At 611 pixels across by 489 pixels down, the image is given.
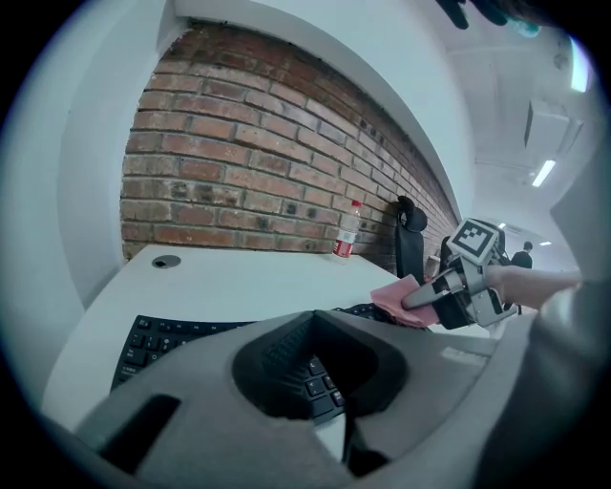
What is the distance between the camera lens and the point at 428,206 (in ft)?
3.256

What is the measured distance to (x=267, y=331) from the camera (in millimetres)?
71

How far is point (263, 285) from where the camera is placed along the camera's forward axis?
0.288 meters

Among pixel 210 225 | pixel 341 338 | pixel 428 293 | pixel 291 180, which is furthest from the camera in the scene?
pixel 291 180

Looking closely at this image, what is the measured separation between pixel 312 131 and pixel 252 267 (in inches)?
17.78

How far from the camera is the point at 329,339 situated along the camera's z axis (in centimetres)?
8.6

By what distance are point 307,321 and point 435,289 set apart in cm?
20.8

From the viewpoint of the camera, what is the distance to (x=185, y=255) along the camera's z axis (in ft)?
0.969

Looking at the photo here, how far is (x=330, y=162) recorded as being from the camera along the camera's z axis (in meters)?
0.466

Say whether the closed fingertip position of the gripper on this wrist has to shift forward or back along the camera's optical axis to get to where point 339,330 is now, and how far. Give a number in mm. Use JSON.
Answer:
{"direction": "back", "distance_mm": 31}

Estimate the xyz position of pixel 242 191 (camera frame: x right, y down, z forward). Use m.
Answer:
(-0.183, -0.142, 0.368)

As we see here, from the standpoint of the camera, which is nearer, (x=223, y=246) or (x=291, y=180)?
(x=223, y=246)

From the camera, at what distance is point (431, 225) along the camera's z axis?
1153 millimetres

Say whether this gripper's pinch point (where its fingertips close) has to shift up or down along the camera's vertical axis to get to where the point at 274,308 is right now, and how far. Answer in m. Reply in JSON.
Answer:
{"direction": "down", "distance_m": 0.060}

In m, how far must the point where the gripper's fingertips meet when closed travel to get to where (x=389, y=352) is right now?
0.067

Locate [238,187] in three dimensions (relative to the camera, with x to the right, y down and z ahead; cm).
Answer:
(-19.4, -15.1, 35.8)

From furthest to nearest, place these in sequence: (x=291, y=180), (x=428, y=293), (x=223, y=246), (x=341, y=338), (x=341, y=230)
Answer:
(x=341, y=230)
(x=291, y=180)
(x=223, y=246)
(x=428, y=293)
(x=341, y=338)

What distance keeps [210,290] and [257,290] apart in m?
0.087

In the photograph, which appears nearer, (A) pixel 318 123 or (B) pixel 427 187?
(A) pixel 318 123

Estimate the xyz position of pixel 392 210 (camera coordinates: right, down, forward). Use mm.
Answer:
(468, -179, 732)

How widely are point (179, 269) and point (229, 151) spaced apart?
1.027ft

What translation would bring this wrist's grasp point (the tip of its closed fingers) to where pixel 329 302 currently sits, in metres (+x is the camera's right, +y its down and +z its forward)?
(0.035, 0.070, 0.174)

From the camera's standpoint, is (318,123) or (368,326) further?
(318,123)

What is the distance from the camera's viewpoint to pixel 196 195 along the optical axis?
0.310 metres

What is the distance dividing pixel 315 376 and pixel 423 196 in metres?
1.257

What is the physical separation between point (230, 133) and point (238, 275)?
36.4 centimetres

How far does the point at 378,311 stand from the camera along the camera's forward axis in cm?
23.1
